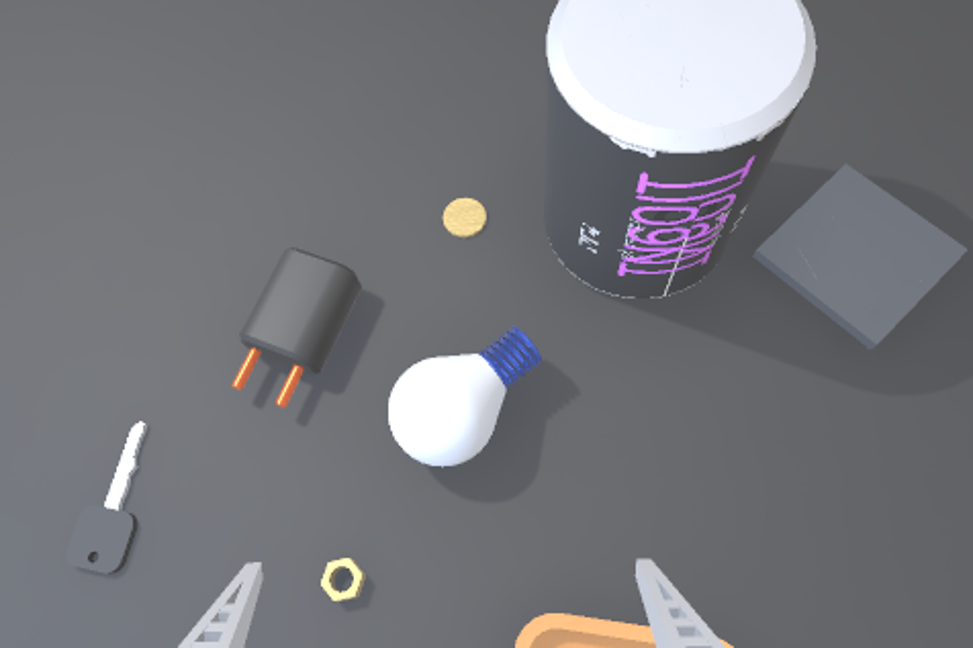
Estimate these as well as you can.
[request] Along the approach direction, how far must the gripper still advance to reach the charger at 297,317 (millimeters)? Just the number.
[reply] 135
[request] How far to go forward till I'm level with the coin at 465,217 (millimeters)? Just the number.
[reply] 179
[request] how much further forward from fingertips to the nut at 332,573
I need it in millimeters. Just the number.
[reply] 86
[request] How far is the bulb at 456,399 from me, looking through this camera (millimeters)? Just the number.
[reply] 258
[request] What left/right and up/down correction puts the can at 665,111 dead ahead of the jaws (millimeters)?
[reply] right: 58, then up: 86
[request] Approach-axis distance from fingertips to the tile at 859,254, please. I need it in millimeters. Just the number.
[reply] 146
